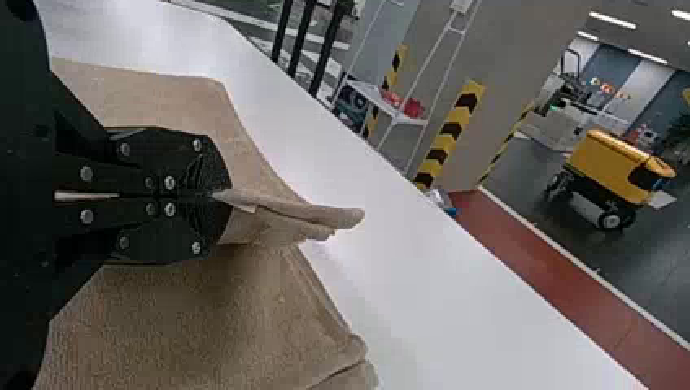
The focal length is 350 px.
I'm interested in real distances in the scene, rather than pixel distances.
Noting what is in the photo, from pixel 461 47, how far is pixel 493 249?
4.099ft

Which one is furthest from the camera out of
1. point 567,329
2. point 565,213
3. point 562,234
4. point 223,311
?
point 565,213

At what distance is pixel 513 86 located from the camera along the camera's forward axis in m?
2.26

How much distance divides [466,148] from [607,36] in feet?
25.09

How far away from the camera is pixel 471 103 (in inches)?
82.89

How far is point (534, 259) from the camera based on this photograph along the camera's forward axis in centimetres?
228.6

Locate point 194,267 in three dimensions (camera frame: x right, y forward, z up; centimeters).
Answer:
(-10.2, 23.0, -4.8)

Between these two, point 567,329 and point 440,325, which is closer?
point 440,325

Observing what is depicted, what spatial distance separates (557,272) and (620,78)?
826.4 cm

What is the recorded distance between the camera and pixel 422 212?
442 mm

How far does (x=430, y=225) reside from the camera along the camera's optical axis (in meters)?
0.42

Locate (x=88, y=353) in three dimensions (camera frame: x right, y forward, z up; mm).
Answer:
(-131, 176, -81)

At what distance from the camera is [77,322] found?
18.3cm

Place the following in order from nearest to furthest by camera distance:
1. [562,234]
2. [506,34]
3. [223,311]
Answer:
[223,311] → [506,34] → [562,234]

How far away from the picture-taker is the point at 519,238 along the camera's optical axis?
2.48m

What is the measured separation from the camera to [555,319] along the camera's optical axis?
1.163 ft

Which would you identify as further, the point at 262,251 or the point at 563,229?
the point at 563,229

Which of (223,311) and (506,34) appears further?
(506,34)

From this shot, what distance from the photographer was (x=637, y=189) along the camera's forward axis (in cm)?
305.9

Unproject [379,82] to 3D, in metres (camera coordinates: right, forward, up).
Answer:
(0.225, 2.670, 0.844)

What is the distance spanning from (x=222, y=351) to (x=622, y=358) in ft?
7.26

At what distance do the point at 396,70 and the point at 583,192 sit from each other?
7.904 feet

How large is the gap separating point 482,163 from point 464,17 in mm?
1067
